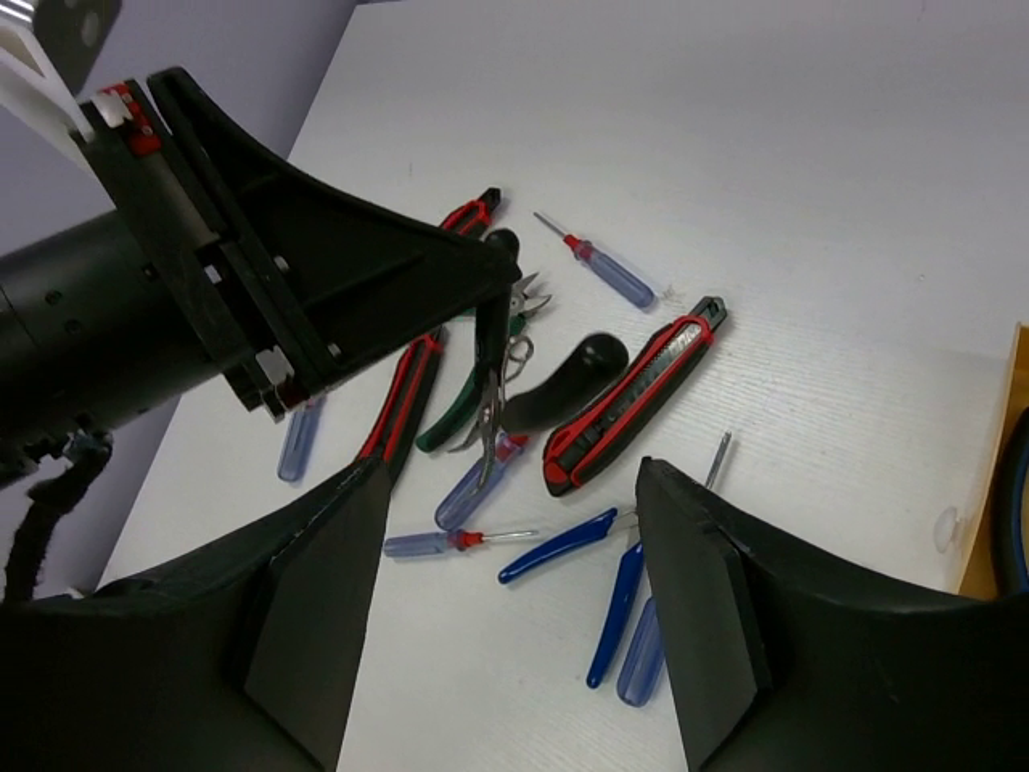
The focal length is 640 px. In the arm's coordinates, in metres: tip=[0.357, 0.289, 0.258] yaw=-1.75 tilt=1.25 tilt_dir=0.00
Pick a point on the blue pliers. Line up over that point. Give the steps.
Blue pliers: at (590, 531)
Going straight down, the gripper lands at: (734, 553)
Error right in the image: about -0.083 m
Error up in the image: about 0.016 m
Image right, in the arm's axes = (cos(yaw), sin(yaw)) = (cos(-1.75), sin(-1.75)) = (-0.178, -0.984)
Image up, in the arm's axes = (-sin(yaw), cos(yaw)) = (0.984, -0.178)
Move = error right * image right + error up * image up = -0.083 * (-0.178, -0.984) + 0.016 * (0.984, -0.178) = (0.031, 0.079) m
Goal = tip + move = (0.357, 0.289) + (0.031, 0.079) = (0.388, 0.368) m
Length of the move = sqrt(0.031^2 + 0.079^2) = 0.085 m
Lined up before moving (within 0.02 m)? 0.085 >= 0.02, so no
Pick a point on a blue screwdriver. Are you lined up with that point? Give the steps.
Blue screwdriver: at (602, 264)
Going straight down, the gripper lands at: (734, 553)
Error right in the image: about -0.063 m
Error up in the image: about 0.195 m
Image right, in the arm's axes = (cos(yaw), sin(yaw)) = (cos(-1.75), sin(-1.75)) = (-0.178, -0.984)
Image up, in the arm's axes = (-sin(yaw), cos(yaw)) = (0.984, -0.178)
Move = error right * image right + error up * image up = -0.063 * (-0.178, -0.984) + 0.195 * (0.984, -0.178) = (0.203, 0.027) m
Goal = tip + move = (0.357, 0.289) + (0.203, 0.027) = (0.560, 0.316) m
Length of the move = sqrt(0.203^2 + 0.027^2) = 0.205 m
Lined up (within 0.02 m)? 0.205 >= 0.02, so no
